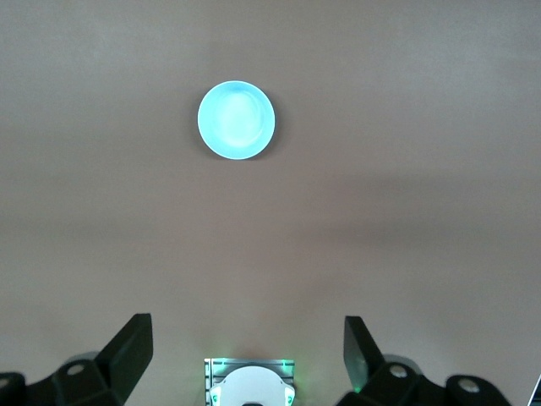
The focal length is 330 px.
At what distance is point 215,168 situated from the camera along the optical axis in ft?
1.900

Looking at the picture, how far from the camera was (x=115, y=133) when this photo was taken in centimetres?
55.4

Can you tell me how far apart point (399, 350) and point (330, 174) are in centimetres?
43.9

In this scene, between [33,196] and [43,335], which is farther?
[43,335]

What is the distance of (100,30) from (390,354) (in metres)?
0.834

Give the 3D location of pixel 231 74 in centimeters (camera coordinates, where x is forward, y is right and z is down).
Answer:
(53.1, -6.7, -21.1)

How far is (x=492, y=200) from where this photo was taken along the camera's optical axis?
0.614m

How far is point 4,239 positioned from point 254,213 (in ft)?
1.543

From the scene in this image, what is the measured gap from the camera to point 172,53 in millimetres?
518

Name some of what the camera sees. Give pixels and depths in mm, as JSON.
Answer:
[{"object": "blue bowl", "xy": [237, 120], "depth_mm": 553}]

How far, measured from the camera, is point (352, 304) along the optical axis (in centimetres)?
67.9

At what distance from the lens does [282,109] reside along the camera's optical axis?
0.551 meters

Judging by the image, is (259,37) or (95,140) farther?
(95,140)

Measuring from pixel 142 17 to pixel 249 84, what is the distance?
19.4 centimetres

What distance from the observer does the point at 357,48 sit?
1.720 feet

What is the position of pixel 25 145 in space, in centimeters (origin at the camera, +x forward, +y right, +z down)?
(55.4, -42.3, -10.0)

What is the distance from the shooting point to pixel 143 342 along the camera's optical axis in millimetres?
141

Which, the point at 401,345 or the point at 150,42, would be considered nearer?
the point at 150,42
